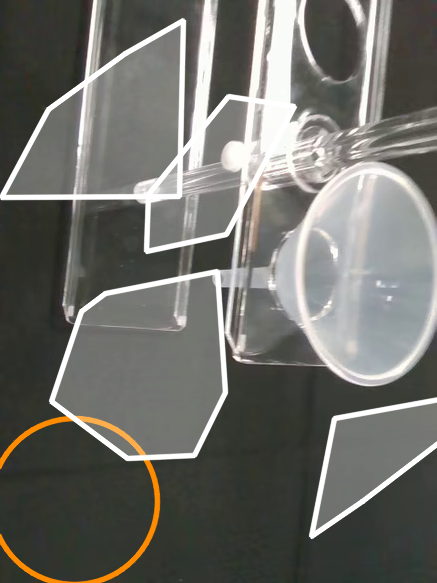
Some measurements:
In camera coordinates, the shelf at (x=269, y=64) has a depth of 24 cm.
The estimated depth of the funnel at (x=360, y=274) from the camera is 26 cm.
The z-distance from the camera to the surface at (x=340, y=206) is 24 cm.
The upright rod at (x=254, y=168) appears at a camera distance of 24 cm.
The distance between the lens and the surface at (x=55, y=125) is 37 cm.
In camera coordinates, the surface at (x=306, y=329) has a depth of 21 cm.
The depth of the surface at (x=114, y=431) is 41 cm.
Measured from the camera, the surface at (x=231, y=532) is 48 cm away.
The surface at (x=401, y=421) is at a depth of 61 cm.
